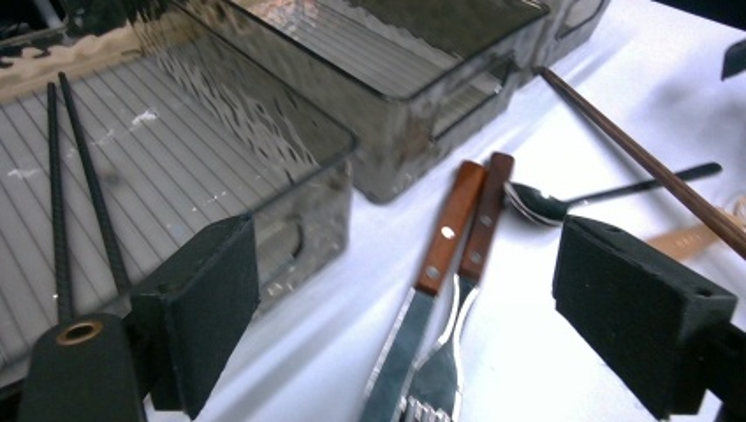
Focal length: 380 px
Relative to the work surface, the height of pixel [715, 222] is 2.0 centimetres.
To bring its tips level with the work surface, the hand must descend 9.0 centimetres.
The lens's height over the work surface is 18.5 centimetres.
